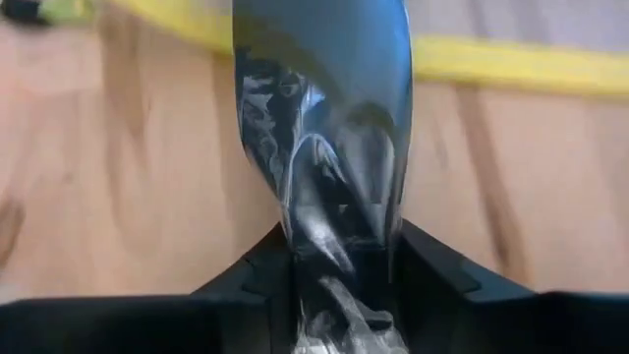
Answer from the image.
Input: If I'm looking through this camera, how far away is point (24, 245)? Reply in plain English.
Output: About 0.106 m.
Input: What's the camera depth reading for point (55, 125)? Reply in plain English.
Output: It's roughly 0.113 m from the lens.
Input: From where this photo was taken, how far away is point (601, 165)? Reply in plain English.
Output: Its depth is about 0.108 m.
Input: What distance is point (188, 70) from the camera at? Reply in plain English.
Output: It's 0.115 m away.
